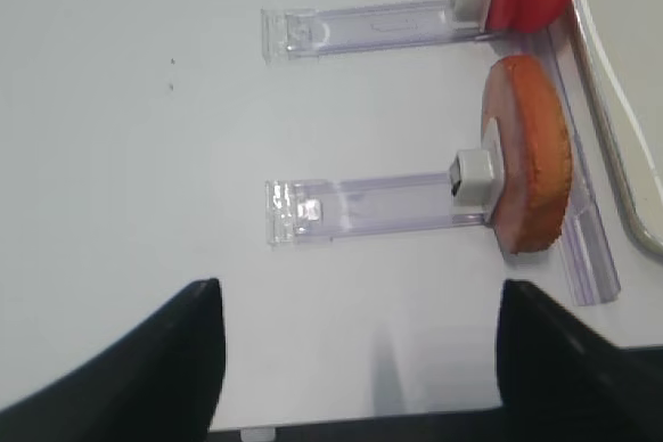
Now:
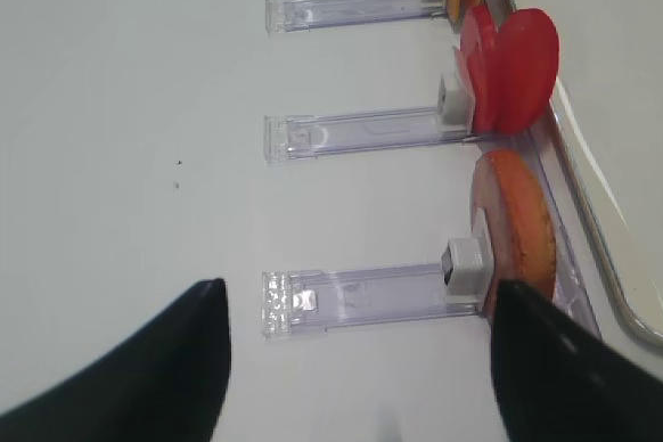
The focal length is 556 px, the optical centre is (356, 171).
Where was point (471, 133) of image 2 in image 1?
[484, 31]
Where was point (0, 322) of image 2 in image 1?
[2, 230]
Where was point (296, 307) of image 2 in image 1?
[301, 216]
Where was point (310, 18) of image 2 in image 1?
out of view
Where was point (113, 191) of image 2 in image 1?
[104, 94]
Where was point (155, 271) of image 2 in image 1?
[155, 179]
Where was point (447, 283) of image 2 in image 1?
[454, 194]
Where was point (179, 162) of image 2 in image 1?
[172, 62]
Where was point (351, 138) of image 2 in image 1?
[355, 36]
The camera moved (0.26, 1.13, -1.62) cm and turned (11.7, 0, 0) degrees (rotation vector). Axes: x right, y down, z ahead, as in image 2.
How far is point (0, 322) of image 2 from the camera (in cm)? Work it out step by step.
In image 1: (2, 230)
Lens distortion: small
Without the rotation = (2, 230) rotated by (-11.7, 0, 0) degrees = (-14, 349)
Disparity in y = 349 − 322 = 27 px
Pixels from centre = 349 − 171 = 178 px
Depth = (focal length × move down − pixels from centre × move ahead) ÷ disparity = (556 × 1.13 − 178 × (-1.62)) ÷ 27 = (628.28 − (-288.36)) ÷ 27 = 916.64 ÷ 27 = 33.9 cm
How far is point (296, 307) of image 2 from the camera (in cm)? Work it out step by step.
In image 1: (301, 216)
Lens distortion: small
Without the rotation = (301, 216) rotated by (-11.7, 0, 0) degrees = (299, 334)
Disparity in y = 334 − 307 = 27 px
Pixels from centre = 334 − 171 = 163 px
Depth = (focal length × move down − pixels from centre × move ahead) ÷ disparity = (556 × 1.13 − 163 × (-1.62)) ÷ 27 = (628.28 − (-264.06)) ÷ 27 = 892.34 ÷ 27 = 33.0 cm
